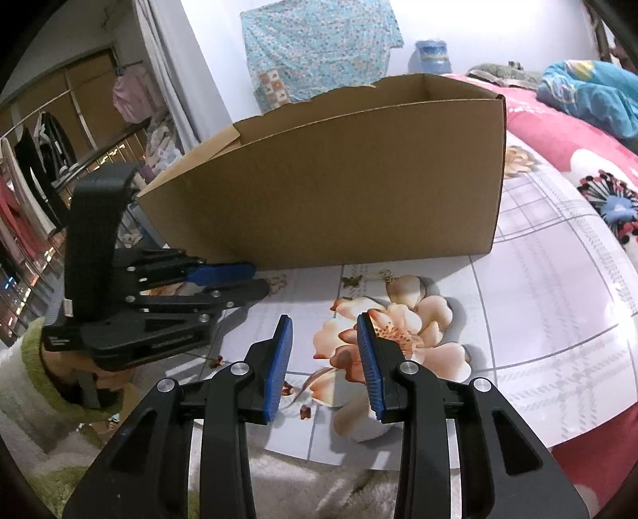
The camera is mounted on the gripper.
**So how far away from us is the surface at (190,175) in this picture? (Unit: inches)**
5.6 in

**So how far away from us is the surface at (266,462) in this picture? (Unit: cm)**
10.0 cm

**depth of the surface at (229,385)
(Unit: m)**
0.065 m

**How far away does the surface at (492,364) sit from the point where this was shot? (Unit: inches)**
4.0 in

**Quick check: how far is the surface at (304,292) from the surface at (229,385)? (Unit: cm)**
11.9 cm

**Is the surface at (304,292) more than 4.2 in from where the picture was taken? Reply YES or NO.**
YES

